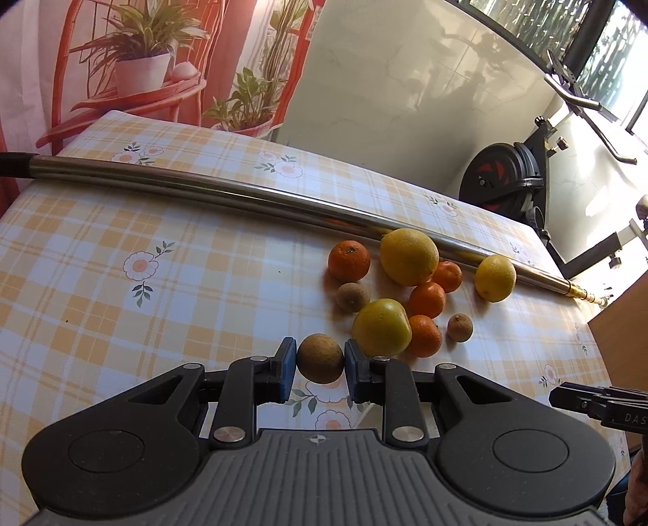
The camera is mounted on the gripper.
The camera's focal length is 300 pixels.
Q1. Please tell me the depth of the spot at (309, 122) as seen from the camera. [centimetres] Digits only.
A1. 125.4

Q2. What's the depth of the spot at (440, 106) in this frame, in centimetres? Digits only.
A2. 121.2

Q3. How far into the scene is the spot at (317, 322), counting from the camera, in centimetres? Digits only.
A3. 24.8

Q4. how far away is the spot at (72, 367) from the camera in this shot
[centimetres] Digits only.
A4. 15.1

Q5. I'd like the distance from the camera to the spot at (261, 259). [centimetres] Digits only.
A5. 27.0

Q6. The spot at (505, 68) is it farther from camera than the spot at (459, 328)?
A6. Yes

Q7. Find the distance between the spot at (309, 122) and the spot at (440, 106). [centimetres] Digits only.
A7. 63.7

